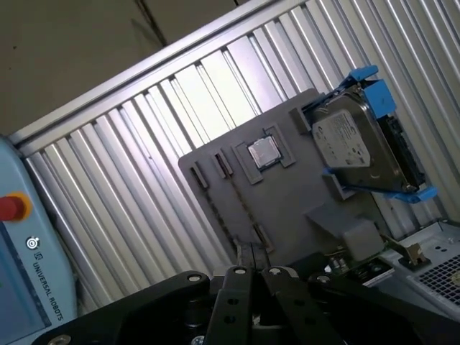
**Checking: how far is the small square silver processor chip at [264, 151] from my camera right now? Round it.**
Roughly 36 cm

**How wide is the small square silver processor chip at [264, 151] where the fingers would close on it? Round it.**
Roughly 3 cm

